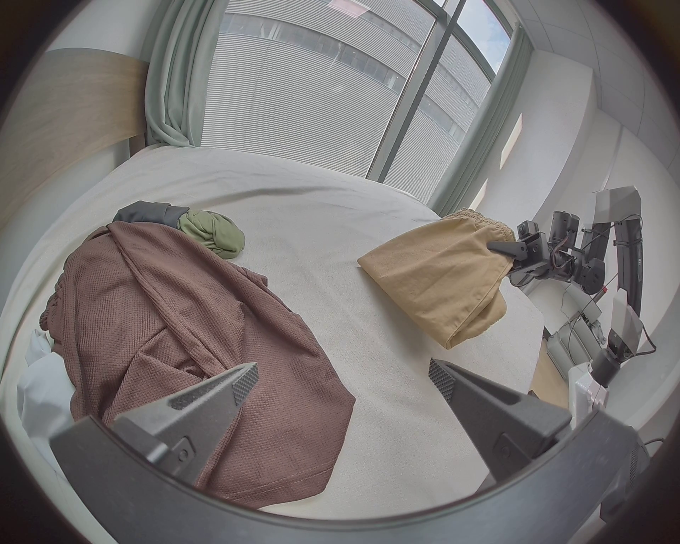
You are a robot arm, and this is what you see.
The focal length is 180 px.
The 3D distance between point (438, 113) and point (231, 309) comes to 188.9 cm.
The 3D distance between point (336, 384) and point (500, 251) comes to 29.6 cm.
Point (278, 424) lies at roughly 13.6 cm from the camera.
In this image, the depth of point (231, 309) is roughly 19.8 cm.
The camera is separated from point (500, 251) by 22.1 cm.
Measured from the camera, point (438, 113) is 110.6 cm away.
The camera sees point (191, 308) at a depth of 16.4 cm.
